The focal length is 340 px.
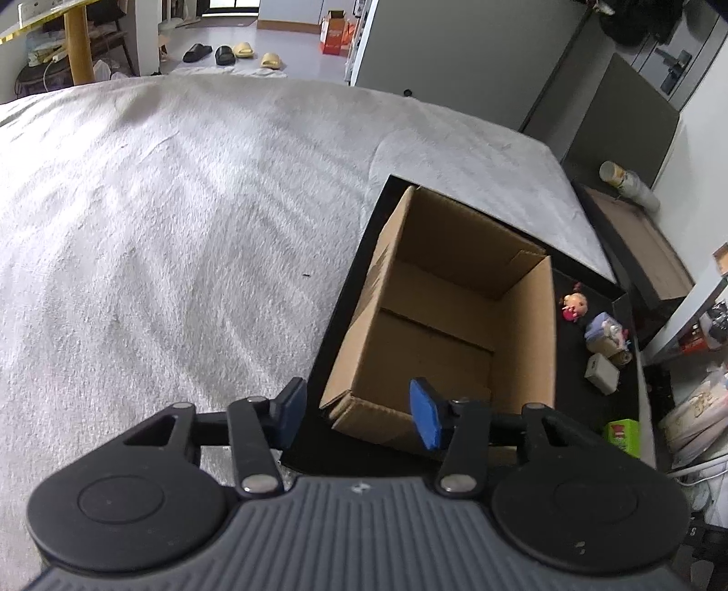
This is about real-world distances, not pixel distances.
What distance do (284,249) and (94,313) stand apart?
0.183m

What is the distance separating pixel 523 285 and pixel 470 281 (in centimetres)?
5.2

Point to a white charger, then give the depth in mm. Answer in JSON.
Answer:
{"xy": [601, 373], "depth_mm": 276}

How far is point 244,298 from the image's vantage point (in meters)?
0.265

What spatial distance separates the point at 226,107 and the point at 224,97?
0.035 meters

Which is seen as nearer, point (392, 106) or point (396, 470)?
point (396, 470)

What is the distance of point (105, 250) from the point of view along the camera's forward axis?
26.0 centimetres

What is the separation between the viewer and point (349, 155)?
380mm

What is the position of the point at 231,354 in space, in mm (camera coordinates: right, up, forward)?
(-90, -36, 239)

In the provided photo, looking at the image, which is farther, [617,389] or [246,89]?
[246,89]

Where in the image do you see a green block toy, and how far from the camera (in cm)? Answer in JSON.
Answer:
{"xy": [621, 433], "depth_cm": 23.8}

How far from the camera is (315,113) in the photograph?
42.0cm

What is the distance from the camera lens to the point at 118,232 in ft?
0.895

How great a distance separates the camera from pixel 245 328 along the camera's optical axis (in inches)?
9.92

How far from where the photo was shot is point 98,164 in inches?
12.41

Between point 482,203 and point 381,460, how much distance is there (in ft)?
1.024

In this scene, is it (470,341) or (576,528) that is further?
(470,341)

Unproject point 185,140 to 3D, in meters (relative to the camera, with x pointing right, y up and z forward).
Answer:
(-0.212, 0.210, 0.354)

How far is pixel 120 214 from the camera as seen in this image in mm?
283

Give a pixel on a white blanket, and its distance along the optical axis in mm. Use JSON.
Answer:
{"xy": [181, 227], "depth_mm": 289}
